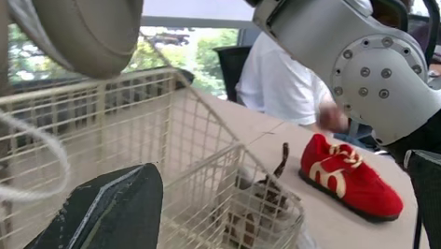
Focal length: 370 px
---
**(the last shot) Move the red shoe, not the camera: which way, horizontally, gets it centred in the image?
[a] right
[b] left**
b

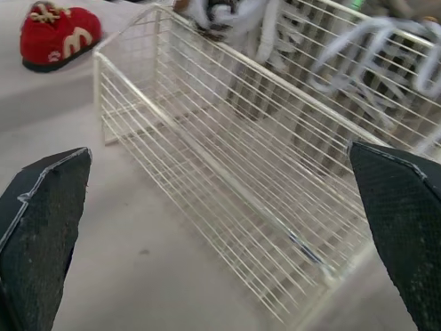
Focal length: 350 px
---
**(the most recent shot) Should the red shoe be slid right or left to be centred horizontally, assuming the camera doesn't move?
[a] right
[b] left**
a

